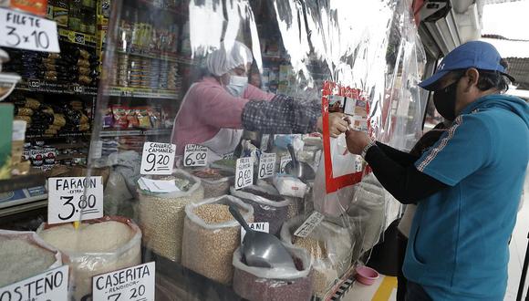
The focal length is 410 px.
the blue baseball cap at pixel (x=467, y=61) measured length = 0.28 metres
